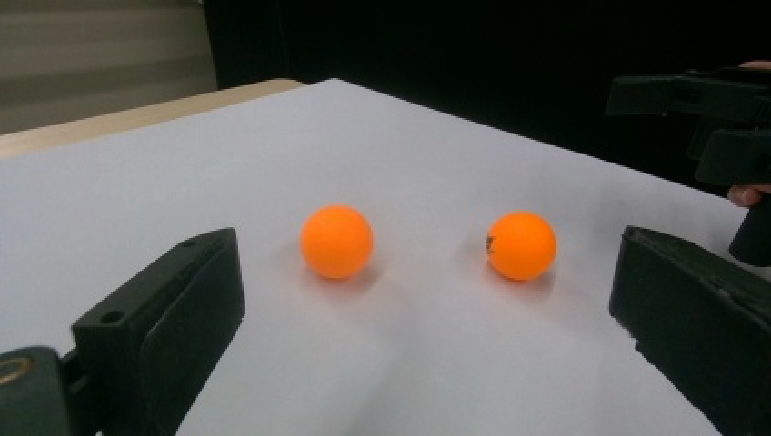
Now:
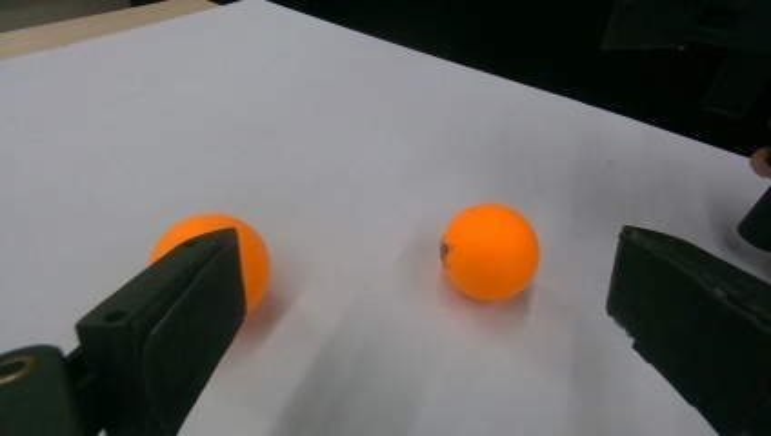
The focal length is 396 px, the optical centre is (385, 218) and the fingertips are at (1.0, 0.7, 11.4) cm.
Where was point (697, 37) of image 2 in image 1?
[673, 107]
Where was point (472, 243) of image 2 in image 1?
[509, 235]
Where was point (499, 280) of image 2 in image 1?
[528, 263]
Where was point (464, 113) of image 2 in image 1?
[502, 163]
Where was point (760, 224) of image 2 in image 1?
[745, 242]
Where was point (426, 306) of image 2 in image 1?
[475, 283]
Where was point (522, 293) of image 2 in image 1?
[546, 278]
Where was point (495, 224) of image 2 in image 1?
[526, 223]
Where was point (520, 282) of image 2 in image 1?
[544, 265]
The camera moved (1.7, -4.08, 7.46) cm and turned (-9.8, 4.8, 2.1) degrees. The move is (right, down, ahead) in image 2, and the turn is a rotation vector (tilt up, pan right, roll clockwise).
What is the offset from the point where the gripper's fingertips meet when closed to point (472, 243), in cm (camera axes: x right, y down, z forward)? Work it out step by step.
In image 1: (509, 235)
Lens distortion: small
Corrected for the turn = (509, 235) rotated by (9.8, -4.8, -2.1) degrees = (474, 163)
Shift in y = 163 − 243 = -80 px
Pixels from centre = 163 − 218 = -55 px
Depth = (focal length × move down − pixels from centre × move ahead) / shift = (396 × (-4.08) − (-55) × 7.46) / (-80) = (-1615.68 − (-410.3)) / (-80) = -1205.38 / (-80) = 15.1 cm
Right of the camera = (x − centre x) × depth / focal length = (472 − 385) × 15.1 / 396 = 3.3 cm
Down from the camera = (y − centre y) × depth / focal length = (243 − 218) × 15.1 / 396 = 1.0 cm
From the fingertips = (right, down, depth) − fingertips = (3.3, 1.0, 15.1) − (1.0, 0.7, 11.4) = (2.3, 0.3, 3.7) cm
Would closing now pinch that exact spot? no
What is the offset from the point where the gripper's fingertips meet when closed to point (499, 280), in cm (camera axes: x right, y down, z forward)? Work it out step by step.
In image 1: (528, 263)
Lens distortion: small
Corrected for the turn = (528, 263) rotated by (9.8, -4.8, -2.1) degrees = (491, 190)
Shift in y = 190 − 280 = -90 px
Pixels from centre = 190 − 218 = -28 px
Depth = (focal length × move down − pixels from centre × move ahead) / shift = (396 × (-4.08) − (-28) × 7.46) / (-90) = (-1615.68 − (-208.88)) / (-90) = -1406.8 / (-90) = 15.6 cm
Right of the camera = (x − centre x) × depth / focal length = (499 − 385) × 15.6 / 396 = 4.5 cm
Down from the camera = (y − centre y) × depth / focal length = (280 − 218) × 15.6 / 396 = 2.4 cm
From the fingertips = (right, down, depth) − fingertips = (4.5, 2.4, 15.6) − (1.0, 0.7, 11.4) = (3.5, 1.7, 4.2) cm
Would closing now pinch that exact spot? no
